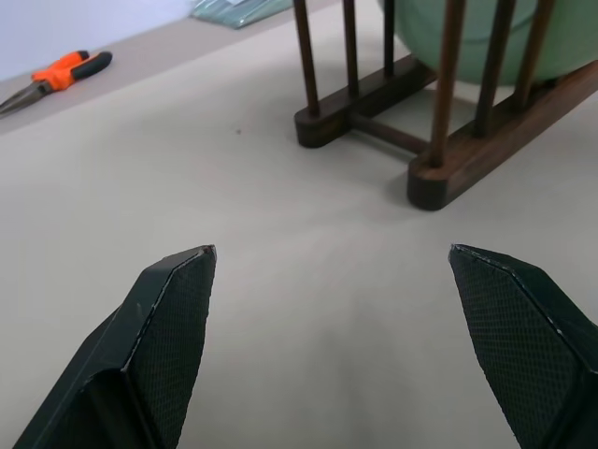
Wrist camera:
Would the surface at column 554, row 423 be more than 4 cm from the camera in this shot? Yes
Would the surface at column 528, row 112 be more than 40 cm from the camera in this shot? No
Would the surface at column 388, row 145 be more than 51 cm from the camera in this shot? No
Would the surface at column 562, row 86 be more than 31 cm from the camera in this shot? No
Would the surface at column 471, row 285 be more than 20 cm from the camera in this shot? No
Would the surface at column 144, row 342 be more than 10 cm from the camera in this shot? No
